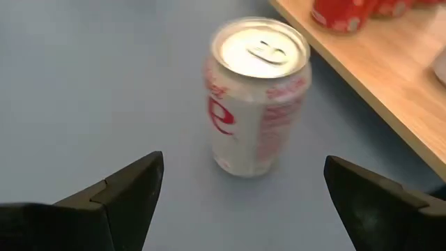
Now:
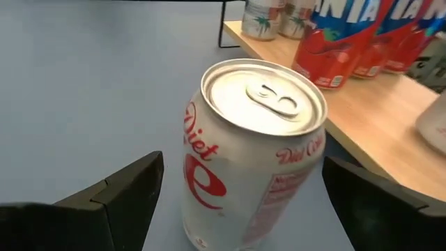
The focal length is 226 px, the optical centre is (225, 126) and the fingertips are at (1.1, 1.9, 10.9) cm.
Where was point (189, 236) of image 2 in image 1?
[218, 160]
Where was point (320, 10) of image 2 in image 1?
out of view
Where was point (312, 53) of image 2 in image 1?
out of view
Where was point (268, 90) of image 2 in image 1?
[265, 44]
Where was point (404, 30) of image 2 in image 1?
out of view
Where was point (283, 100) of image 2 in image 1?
[276, 51]
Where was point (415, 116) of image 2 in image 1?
[434, 55]
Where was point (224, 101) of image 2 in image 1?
[231, 57]
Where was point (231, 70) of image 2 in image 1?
[237, 31]
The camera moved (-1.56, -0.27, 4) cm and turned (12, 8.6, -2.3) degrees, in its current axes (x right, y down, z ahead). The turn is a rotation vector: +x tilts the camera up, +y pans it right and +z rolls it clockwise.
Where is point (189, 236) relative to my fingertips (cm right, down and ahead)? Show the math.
In image 1: (218, 160)
Lens distortion: small
With the camera's turn undone = (218, 160) rotated by (-12, -8.6, 2.3) degrees = (180, 211)
Disparity in y = 211 - 236 = -25 px
Pixels from centre = 211 - 126 = 85 px
Depth = (focal length * move down - pixels from centre * move ahead) / disparity = (226 * (-0.27) - 85 * 4) / (-25) = (-61.02 - 340) / (-25) = -401.02 / (-25) = 16.0 cm
Right of the camera = (x - centre x) * depth / focal length = (189 - 225) * 16.0 / 226 = -2.5 cm
Down from the camera = (y - centre y) * depth / focal length = (236 - 126) * 16.0 / 226 = 7.8 cm
Offset = (right, down, depth) - fingertips = (-2.5, 7.8, 16.0) - (1.1, 1.9, 10.9) = (-3.6, 5.9, 5.1) cm
If I closed now, would that point be between the fingertips? no
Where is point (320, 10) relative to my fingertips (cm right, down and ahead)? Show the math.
In image 1: out of view, so can't triangulate
Depth ≈ 21.5 cm
Right of the camera ≈ 9.1 cm
Down from the camera ≈ -11.2 cm
Offset = (right, down, depth) - fingertips = (9.1, -11.2, 21.5) - (1.1, 1.9, 10.9) = (8.0, -13.1, 10.6) cm
If I closed now, would that point be between the fingertips? no
